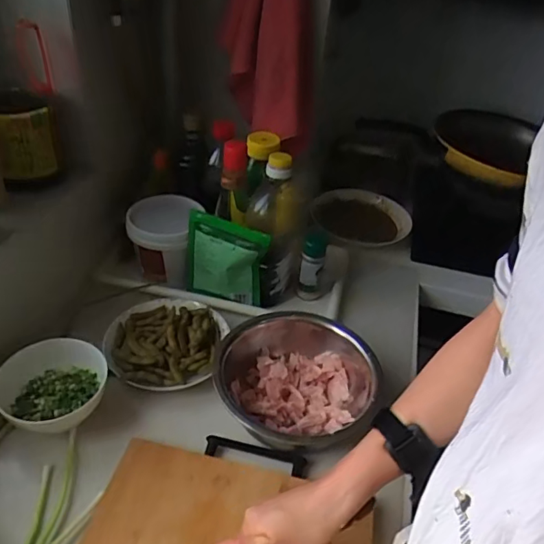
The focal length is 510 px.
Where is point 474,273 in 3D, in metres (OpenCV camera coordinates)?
(0.402, 0.003, 1.015)

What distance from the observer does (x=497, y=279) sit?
39.9 centimetres

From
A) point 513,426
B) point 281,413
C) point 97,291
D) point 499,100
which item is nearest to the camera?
point 513,426

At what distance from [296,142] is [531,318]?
0.716m

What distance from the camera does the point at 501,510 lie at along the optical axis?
248mm

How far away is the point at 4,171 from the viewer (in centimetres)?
74.5

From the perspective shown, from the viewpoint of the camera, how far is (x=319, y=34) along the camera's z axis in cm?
88.0

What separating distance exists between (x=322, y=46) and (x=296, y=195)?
0.282 m

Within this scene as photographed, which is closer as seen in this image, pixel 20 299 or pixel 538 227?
pixel 538 227

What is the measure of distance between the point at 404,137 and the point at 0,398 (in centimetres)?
110.3

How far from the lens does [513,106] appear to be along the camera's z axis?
1.547 metres

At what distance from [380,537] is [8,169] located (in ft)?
2.273

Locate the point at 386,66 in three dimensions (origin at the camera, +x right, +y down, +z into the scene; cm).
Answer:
(25.5, -46.0, 114.1)

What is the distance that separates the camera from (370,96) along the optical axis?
1156 mm

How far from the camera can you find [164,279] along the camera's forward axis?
0.863 meters

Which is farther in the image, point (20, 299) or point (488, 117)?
point (488, 117)

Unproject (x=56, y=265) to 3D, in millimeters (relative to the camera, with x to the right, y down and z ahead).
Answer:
(-348, -11, 825)

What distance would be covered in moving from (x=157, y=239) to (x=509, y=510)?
657mm

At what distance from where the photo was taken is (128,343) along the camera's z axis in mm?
730

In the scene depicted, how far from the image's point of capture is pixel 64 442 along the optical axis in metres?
0.633

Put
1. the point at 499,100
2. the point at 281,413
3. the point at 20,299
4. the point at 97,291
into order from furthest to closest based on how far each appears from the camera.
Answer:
1. the point at 499,100
2. the point at 97,291
3. the point at 20,299
4. the point at 281,413

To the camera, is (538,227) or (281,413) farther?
(281,413)

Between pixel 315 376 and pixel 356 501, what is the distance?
29.9cm
